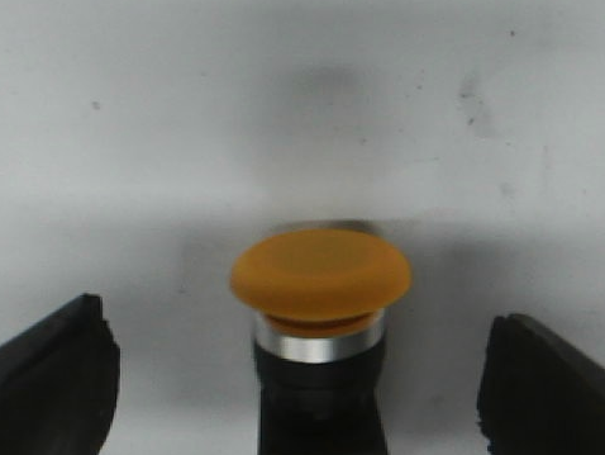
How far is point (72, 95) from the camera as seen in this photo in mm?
147

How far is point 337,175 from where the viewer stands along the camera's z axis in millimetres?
153

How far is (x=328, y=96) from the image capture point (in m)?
0.149

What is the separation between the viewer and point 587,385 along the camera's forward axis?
0.281 feet

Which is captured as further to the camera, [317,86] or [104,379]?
[317,86]

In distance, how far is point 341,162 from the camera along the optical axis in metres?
0.153

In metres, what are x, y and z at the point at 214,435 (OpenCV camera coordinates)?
(-0.023, 0.054, 0.166)

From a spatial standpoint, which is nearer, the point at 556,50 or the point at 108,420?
the point at 108,420

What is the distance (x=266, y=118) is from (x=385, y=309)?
0.058 metres

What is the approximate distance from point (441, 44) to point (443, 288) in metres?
0.061

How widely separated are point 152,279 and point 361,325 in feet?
0.193

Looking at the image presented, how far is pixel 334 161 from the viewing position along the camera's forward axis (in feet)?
0.500

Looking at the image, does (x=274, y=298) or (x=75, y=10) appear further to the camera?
(x=75, y=10)

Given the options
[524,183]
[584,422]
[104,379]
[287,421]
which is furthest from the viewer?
[524,183]

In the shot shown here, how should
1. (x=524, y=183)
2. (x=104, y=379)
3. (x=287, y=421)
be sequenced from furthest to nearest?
(x=524, y=183) > (x=287, y=421) > (x=104, y=379)

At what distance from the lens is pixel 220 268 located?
0.157 m

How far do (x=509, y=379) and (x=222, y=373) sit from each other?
80 millimetres

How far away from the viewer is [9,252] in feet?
0.503

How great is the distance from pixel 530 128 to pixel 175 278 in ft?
0.315

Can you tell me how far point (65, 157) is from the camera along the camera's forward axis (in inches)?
5.88

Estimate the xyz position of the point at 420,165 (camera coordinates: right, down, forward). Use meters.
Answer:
(0.029, -0.015, 0.154)

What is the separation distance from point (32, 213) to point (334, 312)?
8.1cm

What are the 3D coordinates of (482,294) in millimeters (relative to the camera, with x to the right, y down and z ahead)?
(47, 17, 161)
